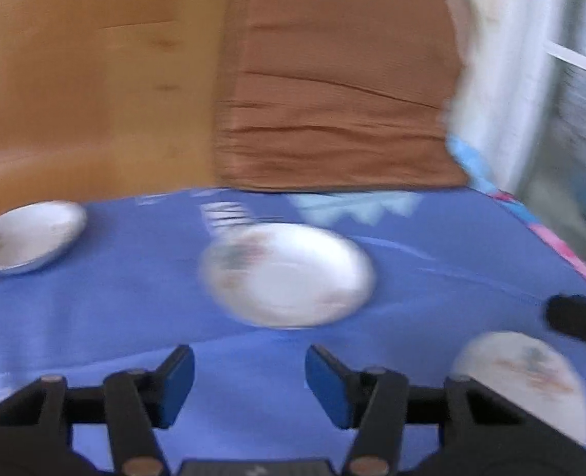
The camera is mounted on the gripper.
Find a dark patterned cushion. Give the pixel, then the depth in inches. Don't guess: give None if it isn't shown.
None

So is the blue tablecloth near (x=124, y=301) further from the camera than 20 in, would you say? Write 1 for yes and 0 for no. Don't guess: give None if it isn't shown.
0

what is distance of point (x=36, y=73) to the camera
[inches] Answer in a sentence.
Seen from the camera, point (x=36, y=73) lies at a depth of 13.0 in.

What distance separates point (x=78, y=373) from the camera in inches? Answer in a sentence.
Seen from the camera, point (x=78, y=373) lies at a depth of 7.9 in.

